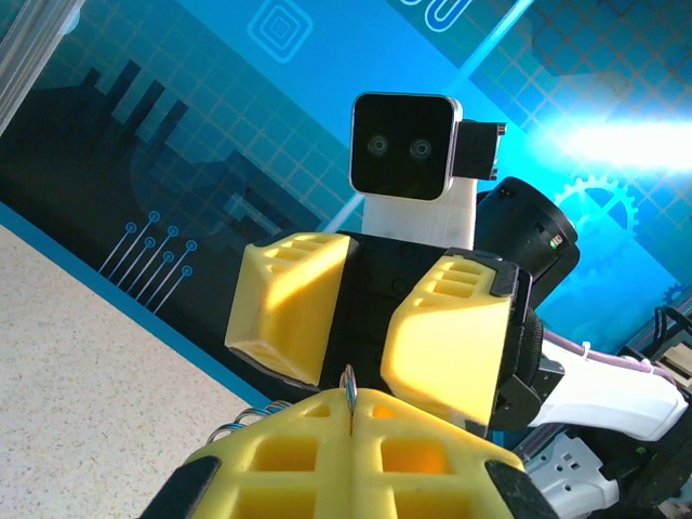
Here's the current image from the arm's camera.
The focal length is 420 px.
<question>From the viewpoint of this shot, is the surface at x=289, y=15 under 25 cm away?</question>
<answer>no</answer>
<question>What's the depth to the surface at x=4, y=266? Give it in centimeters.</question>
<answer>54.6 cm</answer>
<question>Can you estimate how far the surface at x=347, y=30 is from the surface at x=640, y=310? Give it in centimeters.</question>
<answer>65.2 cm</answer>
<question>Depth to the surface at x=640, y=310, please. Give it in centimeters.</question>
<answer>70.0 cm</answer>
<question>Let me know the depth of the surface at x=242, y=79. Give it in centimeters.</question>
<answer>62.0 cm</answer>
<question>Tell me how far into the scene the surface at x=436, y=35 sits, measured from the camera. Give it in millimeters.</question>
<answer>601 mm</answer>
